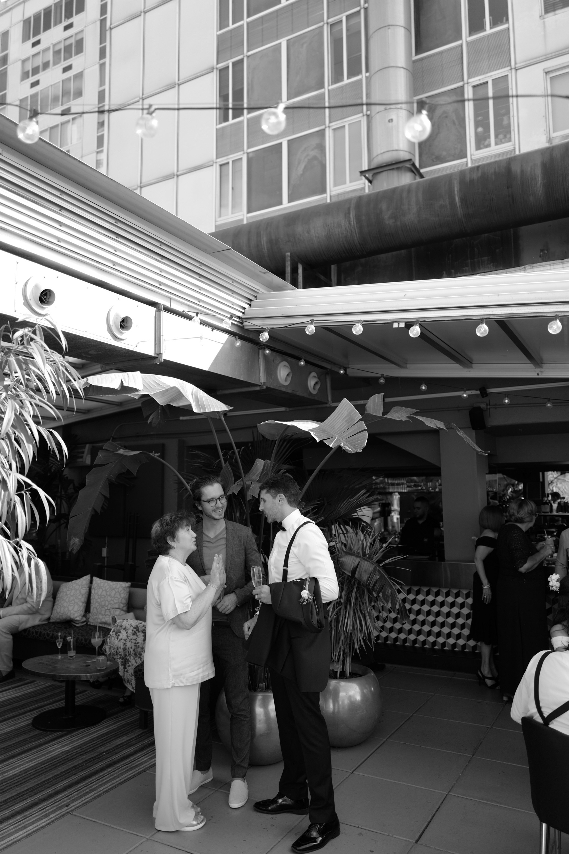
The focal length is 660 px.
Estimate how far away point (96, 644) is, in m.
5.206
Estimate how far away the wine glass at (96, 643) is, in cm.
525.2
